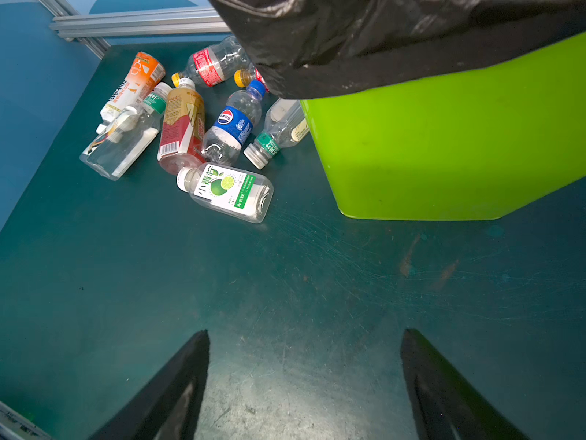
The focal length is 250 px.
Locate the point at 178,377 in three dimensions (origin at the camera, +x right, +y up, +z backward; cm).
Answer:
(-3.4, -4.3, -7.7)

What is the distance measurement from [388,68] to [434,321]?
0.982 ft

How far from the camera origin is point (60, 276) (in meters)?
0.468

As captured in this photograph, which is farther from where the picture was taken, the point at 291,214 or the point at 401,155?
the point at 291,214

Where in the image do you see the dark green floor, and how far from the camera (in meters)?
(290, 285), 0.360 meters

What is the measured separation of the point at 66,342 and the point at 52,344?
2.9 cm

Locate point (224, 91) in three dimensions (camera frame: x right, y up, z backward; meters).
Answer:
(-0.143, 0.254, -0.508)

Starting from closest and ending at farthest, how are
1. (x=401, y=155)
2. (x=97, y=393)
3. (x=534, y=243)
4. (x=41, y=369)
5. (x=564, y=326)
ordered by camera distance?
1. (x=401, y=155)
2. (x=564, y=326)
3. (x=534, y=243)
4. (x=97, y=393)
5. (x=41, y=369)

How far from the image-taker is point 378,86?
0.109 m

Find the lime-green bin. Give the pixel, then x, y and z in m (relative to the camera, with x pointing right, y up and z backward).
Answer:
(481, 132), at (0.122, 0.053, -0.153)

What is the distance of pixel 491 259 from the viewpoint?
306 mm

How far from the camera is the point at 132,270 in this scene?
0.434 m

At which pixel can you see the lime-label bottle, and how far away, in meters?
(226, 191), 0.386 meters

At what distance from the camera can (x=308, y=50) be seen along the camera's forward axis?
0.104 meters

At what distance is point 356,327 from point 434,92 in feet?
0.907

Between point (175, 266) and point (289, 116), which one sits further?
point (175, 266)

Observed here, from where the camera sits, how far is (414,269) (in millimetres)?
325

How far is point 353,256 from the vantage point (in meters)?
0.349

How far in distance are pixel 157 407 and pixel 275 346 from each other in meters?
0.296

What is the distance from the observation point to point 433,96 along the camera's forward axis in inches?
5.04
